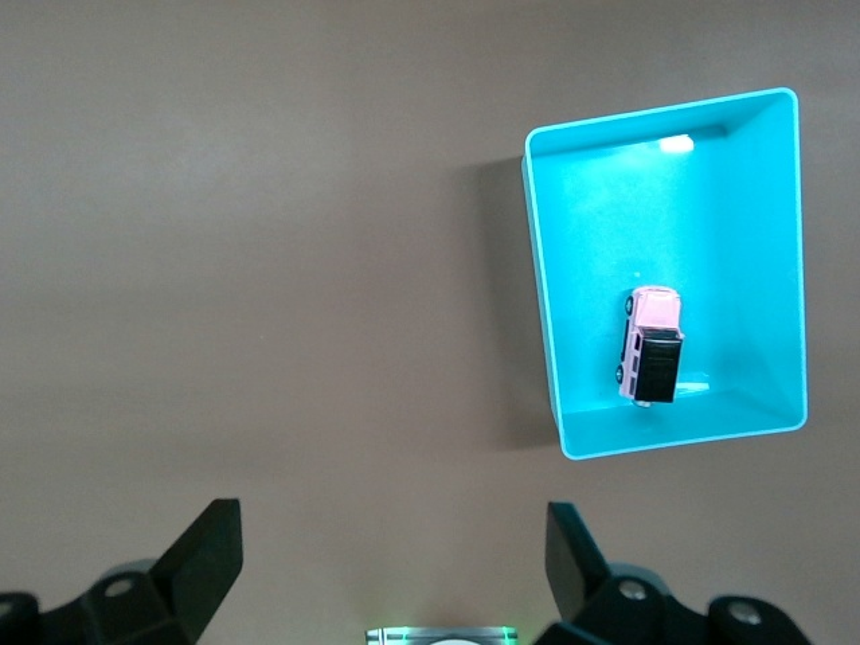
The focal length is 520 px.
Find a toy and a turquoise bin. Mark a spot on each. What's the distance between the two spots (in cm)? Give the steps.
Toy: at (647, 375), depth ≈ 54.9 cm
Turquoise bin: at (676, 195), depth ≈ 56.1 cm
Gap in the image plane ≈ 19.8 cm
Depth gap = 56.1 - 54.9 = 1.2 cm
Distance = √(gap in the image plane² + depth gap²) = √(19.8² + 1.2²) = 19.8 cm
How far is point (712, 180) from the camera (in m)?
0.556
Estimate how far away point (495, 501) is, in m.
0.625
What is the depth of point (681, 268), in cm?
57.5
